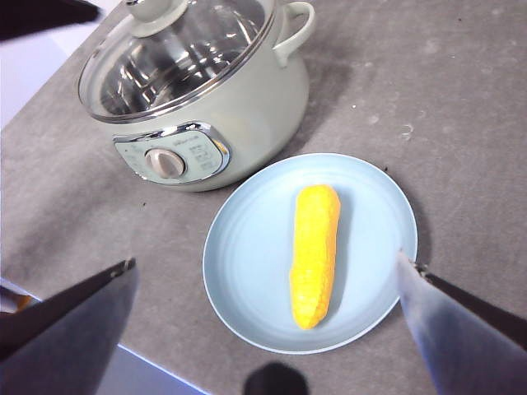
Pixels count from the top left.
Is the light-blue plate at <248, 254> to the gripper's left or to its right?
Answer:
left
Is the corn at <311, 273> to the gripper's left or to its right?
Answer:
right
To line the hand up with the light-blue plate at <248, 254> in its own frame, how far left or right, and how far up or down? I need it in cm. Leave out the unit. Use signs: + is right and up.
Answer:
[-2.1, -11.7]
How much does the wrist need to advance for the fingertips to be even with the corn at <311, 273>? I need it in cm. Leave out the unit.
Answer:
14.7
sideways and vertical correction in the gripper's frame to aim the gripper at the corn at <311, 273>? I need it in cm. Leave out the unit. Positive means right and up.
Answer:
[3.5, -9.8]
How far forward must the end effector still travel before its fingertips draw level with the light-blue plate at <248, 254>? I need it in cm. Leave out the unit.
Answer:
21.1
